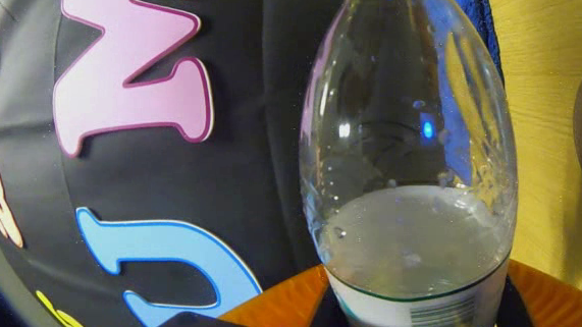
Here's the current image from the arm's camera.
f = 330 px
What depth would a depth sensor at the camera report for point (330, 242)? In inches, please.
It's 3.5 in away.

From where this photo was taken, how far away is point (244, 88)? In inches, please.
I'd say 16.1 in.

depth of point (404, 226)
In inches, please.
Point (404, 226) sits about 3.0 in away.

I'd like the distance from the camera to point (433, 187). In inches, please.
2.8 in.

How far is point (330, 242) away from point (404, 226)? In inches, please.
It comes to 0.9 in.

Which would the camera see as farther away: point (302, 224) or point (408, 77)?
It's point (302, 224).

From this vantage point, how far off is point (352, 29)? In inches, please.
It's roughly 2.8 in from the lens.

